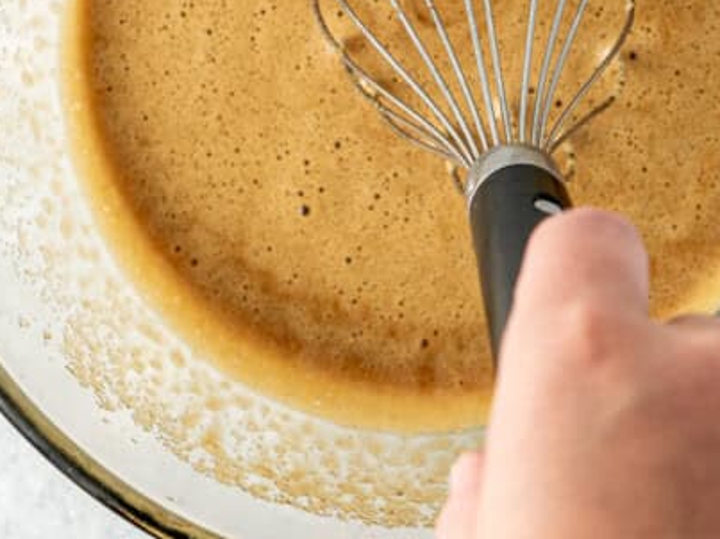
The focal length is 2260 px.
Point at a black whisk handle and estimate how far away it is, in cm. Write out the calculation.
Location: (508, 222)
Edges: (495, 356), (524, 145)
Span in the image = sqrt((524 - 495)**2 + (356 - 145)**2) = 213 px
Real span ~ 3.9 cm
Depth = focal length * real span / span in the image = 2260 * 3.9 / 213 = 41.4 cm
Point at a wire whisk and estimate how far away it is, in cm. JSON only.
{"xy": [485, 82], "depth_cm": 52.8}
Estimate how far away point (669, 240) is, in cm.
54.1
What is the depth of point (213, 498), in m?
0.527
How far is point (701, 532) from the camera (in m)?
0.340
